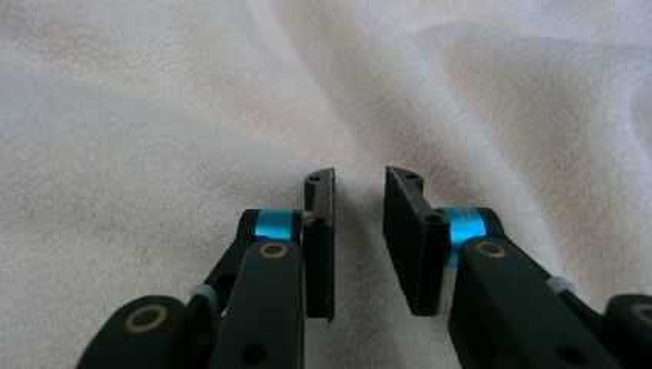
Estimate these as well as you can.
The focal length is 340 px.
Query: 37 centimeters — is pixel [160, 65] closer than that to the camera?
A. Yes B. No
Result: A
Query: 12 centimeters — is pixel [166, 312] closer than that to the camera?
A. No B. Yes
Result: B
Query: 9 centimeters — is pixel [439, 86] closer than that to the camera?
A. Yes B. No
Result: B
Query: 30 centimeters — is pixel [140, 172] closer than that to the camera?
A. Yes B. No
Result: A
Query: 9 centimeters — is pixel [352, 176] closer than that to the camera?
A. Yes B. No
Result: B
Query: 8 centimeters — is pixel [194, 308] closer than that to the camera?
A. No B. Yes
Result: B
